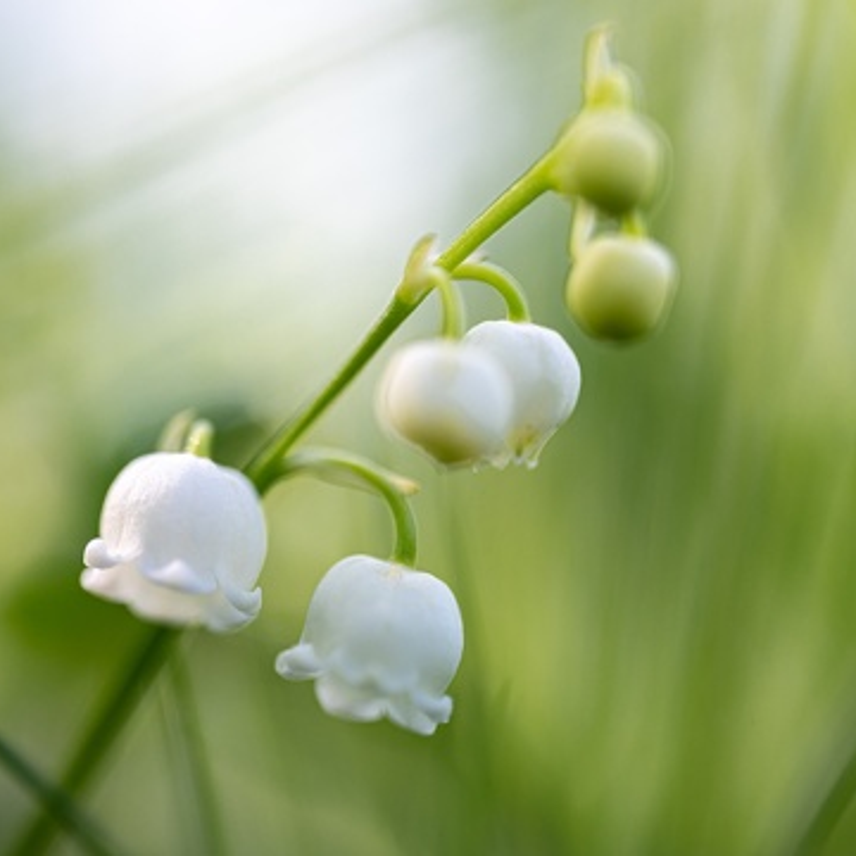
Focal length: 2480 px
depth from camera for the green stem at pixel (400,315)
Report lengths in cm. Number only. 9.8
